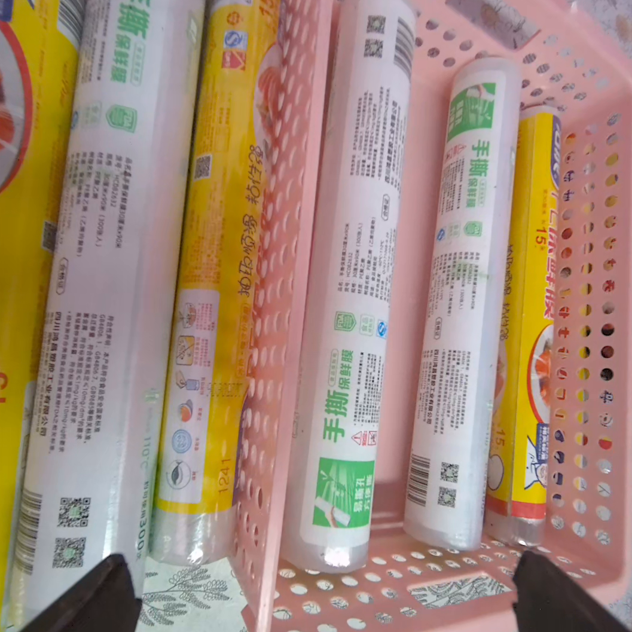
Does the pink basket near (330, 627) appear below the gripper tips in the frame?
yes
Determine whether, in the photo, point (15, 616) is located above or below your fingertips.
below
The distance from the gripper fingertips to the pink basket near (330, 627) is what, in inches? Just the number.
4.1
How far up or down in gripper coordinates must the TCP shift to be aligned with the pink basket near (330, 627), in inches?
down by 3.8
